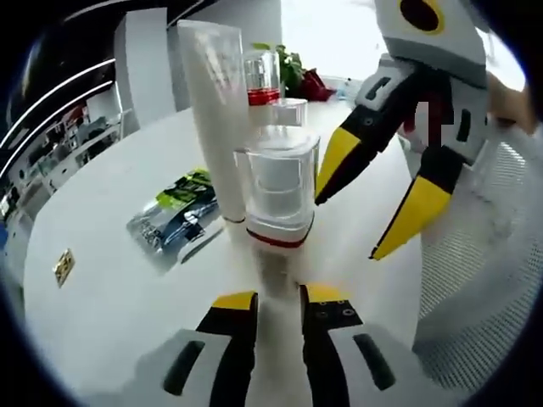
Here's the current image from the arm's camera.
deeper of pixel (340, 104) and pixel (148, 310): pixel (340, 104)
pixel (146, 134) range from camera: 60.0cm
pixel (236, 250) depth estimate: 16.8cm
